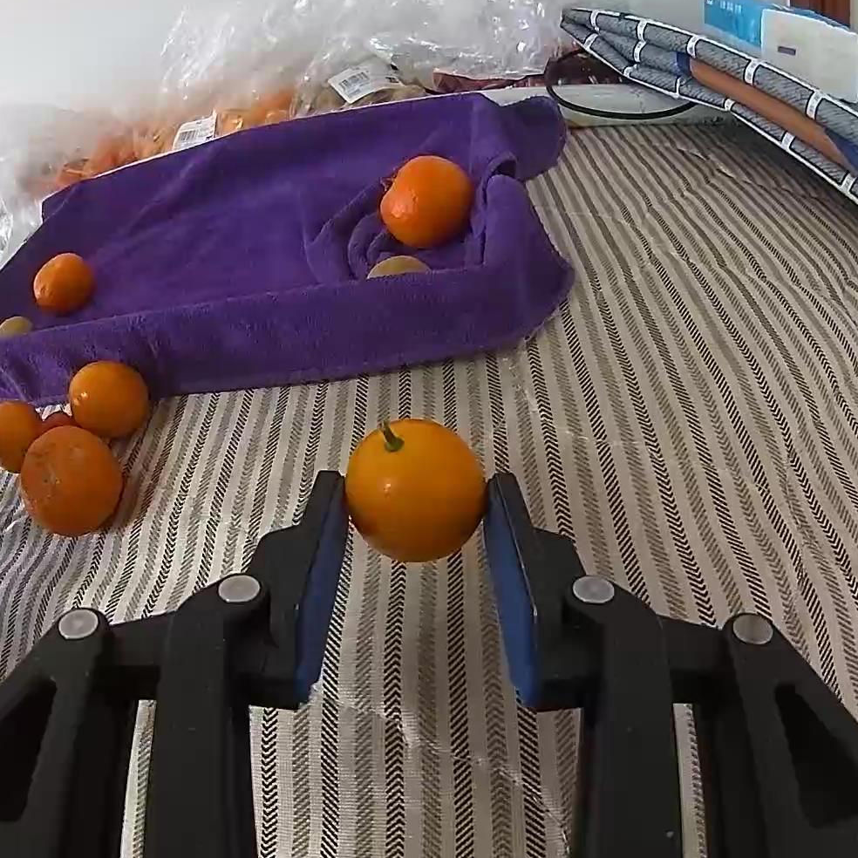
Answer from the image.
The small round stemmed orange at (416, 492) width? 3 centimetres
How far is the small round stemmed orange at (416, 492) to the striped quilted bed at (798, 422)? 13 centimetres
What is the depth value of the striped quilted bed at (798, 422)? 15 centimetres
